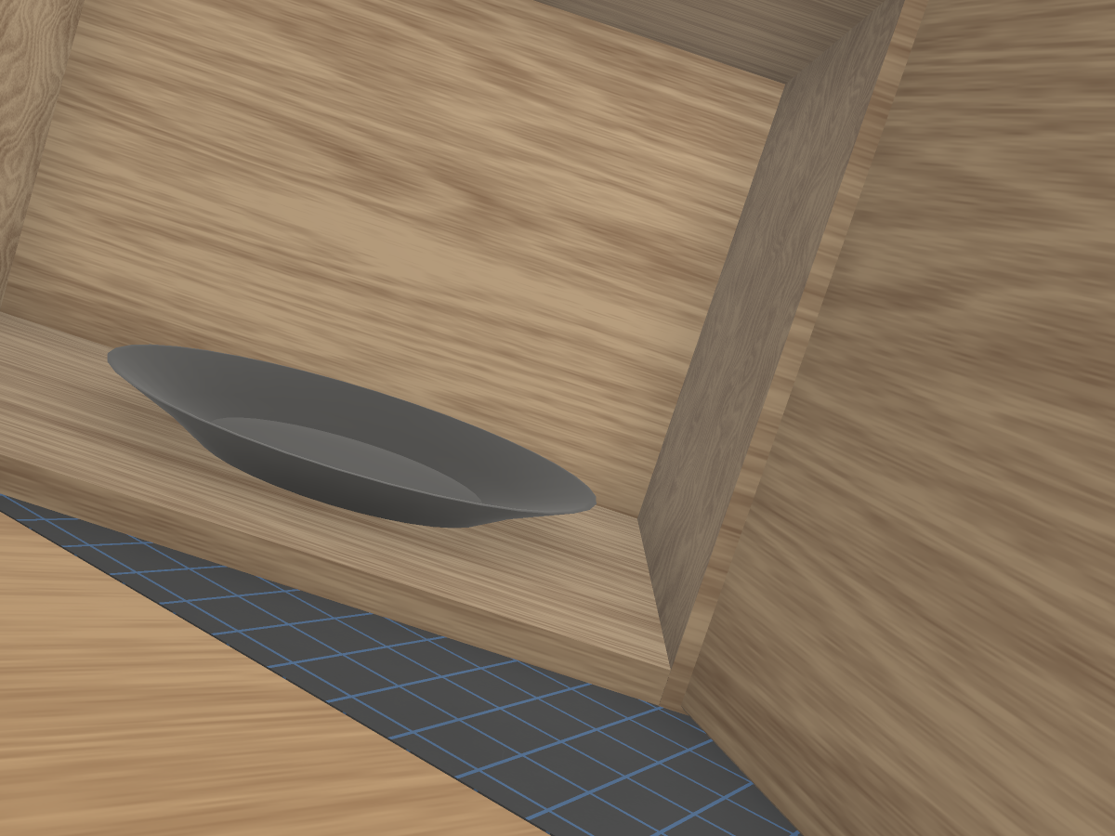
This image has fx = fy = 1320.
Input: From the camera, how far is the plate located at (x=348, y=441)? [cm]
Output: 63.1 cm.
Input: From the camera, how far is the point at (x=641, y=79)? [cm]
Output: 67.4 cm.
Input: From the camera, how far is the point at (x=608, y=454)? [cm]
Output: 69.8 cm.
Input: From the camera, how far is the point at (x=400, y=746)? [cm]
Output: 34.4 cm.
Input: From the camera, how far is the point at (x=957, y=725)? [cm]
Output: 32.1 cm.
